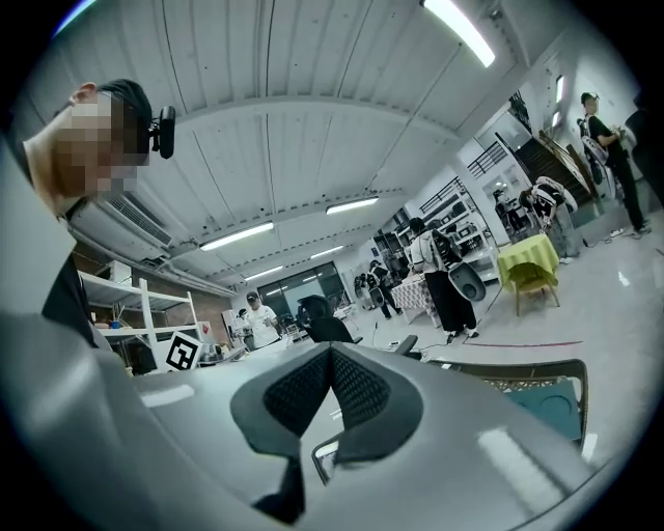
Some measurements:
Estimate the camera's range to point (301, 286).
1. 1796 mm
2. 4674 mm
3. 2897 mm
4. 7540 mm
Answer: 2.
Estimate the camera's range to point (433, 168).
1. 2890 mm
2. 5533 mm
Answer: 1.
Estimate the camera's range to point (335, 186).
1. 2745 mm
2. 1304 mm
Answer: 1.
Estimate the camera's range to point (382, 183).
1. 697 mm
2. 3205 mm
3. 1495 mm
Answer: 2.
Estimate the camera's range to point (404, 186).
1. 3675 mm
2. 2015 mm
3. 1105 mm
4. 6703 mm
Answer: 1.
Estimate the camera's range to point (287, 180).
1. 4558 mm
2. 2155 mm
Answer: 2.
